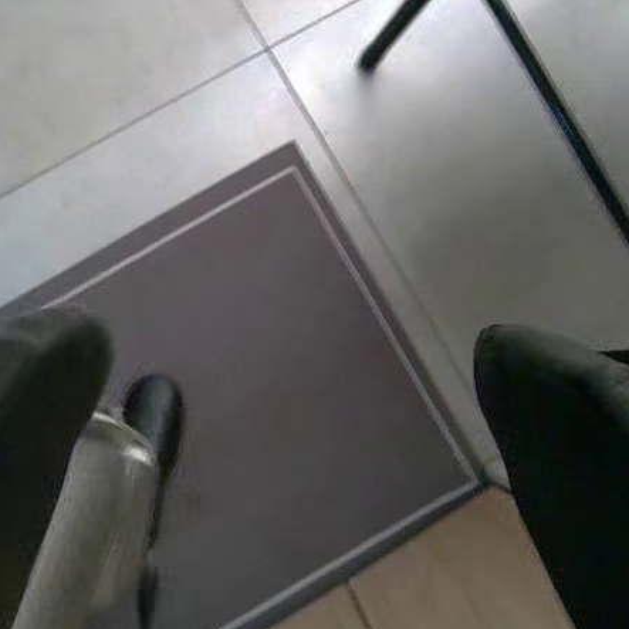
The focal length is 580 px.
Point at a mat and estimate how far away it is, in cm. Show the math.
Location: (260, 379)
Endpoints: (98, 251), (300, 607)
Span in pixels = sqrt((300 - 98)^2 + (607 - 251)^2) = 409 px
Real span ≈ 46.8 cm
Depth = focal length * real span / span in pixels = 580 * 46.8 / 409 = 66.4 cm
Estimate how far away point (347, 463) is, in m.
0.665
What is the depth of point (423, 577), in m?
0.586
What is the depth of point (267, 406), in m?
0.668
